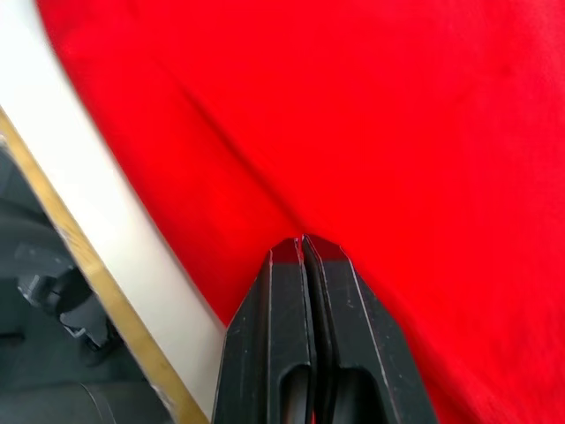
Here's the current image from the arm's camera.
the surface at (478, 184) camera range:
11 centimeters
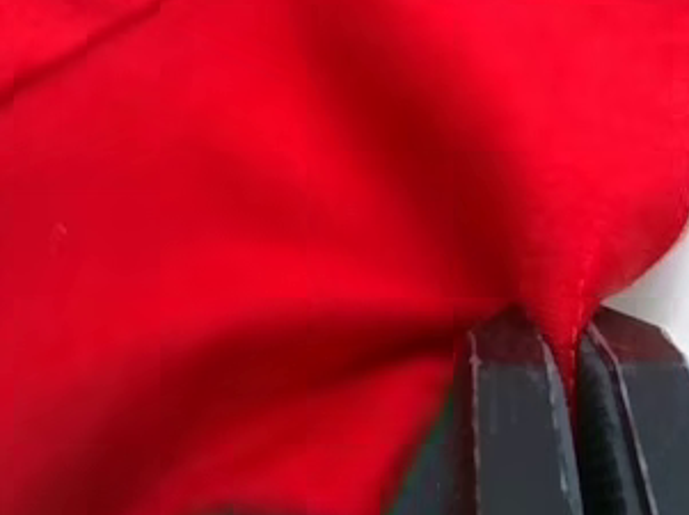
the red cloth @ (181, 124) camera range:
12 centimeters
